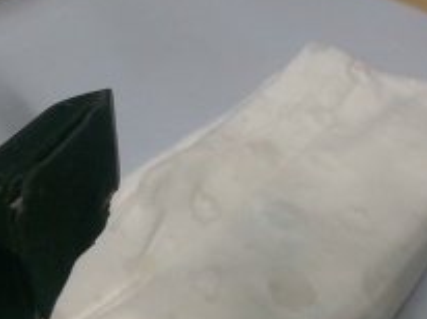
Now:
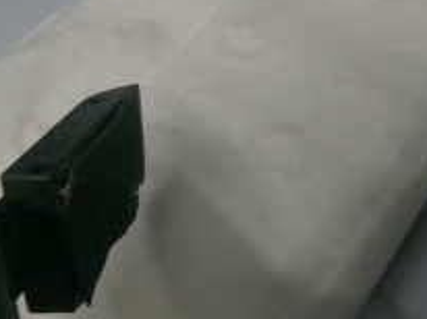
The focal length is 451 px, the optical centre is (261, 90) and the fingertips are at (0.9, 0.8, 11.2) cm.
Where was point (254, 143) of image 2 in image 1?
[339, 216]
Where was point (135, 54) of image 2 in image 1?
[262, 160]
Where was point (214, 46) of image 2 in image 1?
[311, 160]
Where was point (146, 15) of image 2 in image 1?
[265, 137]
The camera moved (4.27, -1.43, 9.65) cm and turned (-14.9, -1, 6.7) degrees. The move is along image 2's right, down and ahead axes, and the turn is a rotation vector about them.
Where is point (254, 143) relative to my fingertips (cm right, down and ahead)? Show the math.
In image 1: (339, 216)
Lens distortion: small
With the camera's turn undone = (339, 216) rotated by (14.9, 1, -6.7) degrees = (351, 86)
Parallax in x = 351 − 254 = 97 px
Pixels from centre = 351 − 261 = 90 px
Depth = (focal length × move right − pixels from centre × move ahead) ÷ parallax = (451 × 4.27 − 90 × 9.65) ÷ 97 = (1925.77 − 868.5) ÷ 97 = 1057.27 ÷ 97 = 10.9 cm
Right of the camera = (x − centre x) × depth ÷ focal length = (254 − 261) × 10.9 ÷ 451 = -0.2 cm
Down from the camera = (y − centre y) × depth ÷ focal length = (143 − 90) × 10.9 ÷ 451 = 1.3 cm
Offset = (right, down, depth) − fingertips = (-0.2, 1.3, 10.9) − (0.9, 0.8, 11.2) = (-1.1, 0.5, -0.3) cm
Is that point where the fingertips would close? yes
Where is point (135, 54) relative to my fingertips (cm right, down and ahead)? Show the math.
In image 1: (262, 160)
Lens distortion: small
With the camera's turn undone = (262, 160) rotated by (14.9, 1, -6.7) degrees = (271, 41)
Parallax in x = 271 − 135 = 136 px
Pixels from centre = 271 − 261 = 10 px
Depth = (focal length × move right − pixels from centre × move ahead) ÷ parallax = (451 × 4.27 − 10 × 9.65) ÷ 136 = (1925.77 − 96.5) ÷ 136 = 1829.27 ÷ 136 = 13.5 cm
Right of the camera = (x − centre x) × depth ÷ focal length = (135 − 261) × 13.5 ÷ 451 = -3.8 cm
Down from the camera = (y − centre y) × depth ÷ focal length = (54 − 90) × 13.5 ÷ 451 = -1.1 cm
Offset = (right, down, depth) − fingertips = (-3.8, -1.1, 13.5) − (0.9, 0.8, 11.2) = (-4.7, -1.9, 2.3) cm
Is that point where the fingertips would close? no
